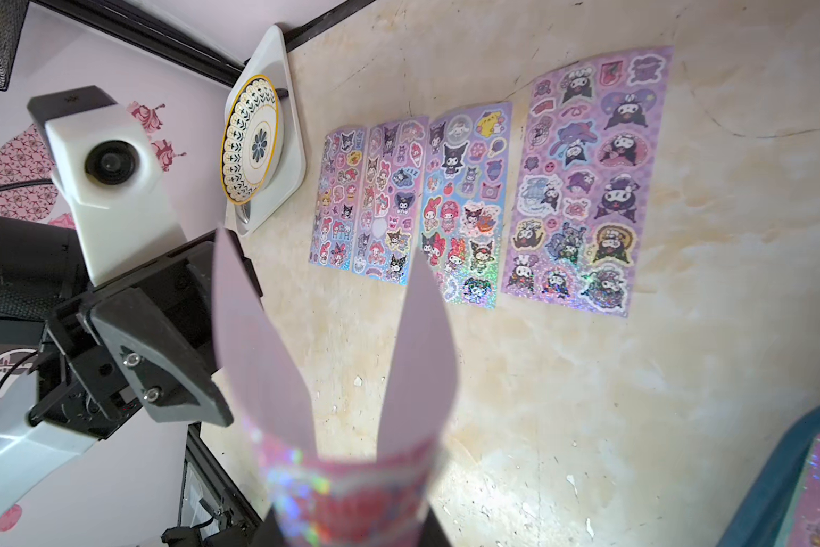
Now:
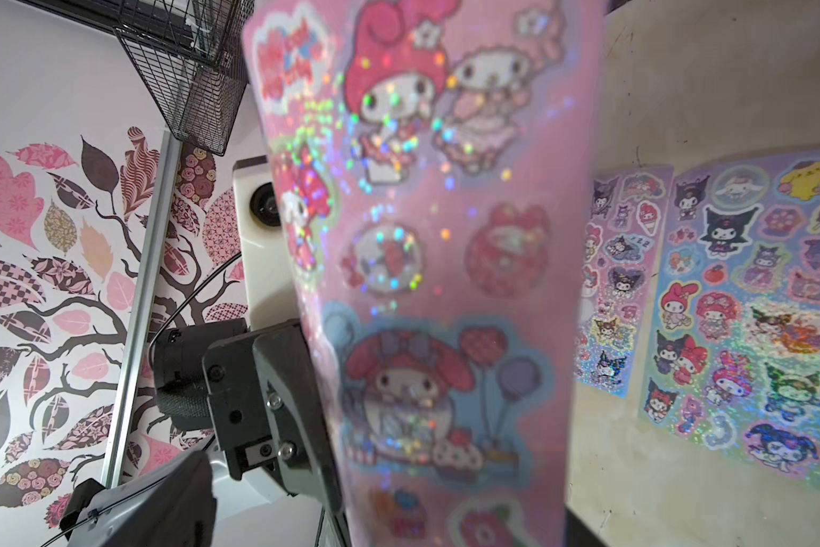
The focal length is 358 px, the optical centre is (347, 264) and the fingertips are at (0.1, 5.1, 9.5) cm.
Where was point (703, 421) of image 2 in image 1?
[443, 285]
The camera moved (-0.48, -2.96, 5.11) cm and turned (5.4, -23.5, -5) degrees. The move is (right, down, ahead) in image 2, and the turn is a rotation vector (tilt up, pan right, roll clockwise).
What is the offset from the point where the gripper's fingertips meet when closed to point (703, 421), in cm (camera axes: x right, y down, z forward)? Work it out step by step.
In image 1: (443, 285)
Lens distortion: small, but non-square pixels can throw off triangulation
Depth ≈ 22.4 cm
Right of the camera ≈ 22.4 cm
Down from the camera ≈ 9.2 cm
Offset = (right, down, depth) - fingertips = (22.4, 9.2, 22.4) - (0.1, 5.1, 9.5) = (22.3, 4.1, 12.9) cm
Between the fingers? no
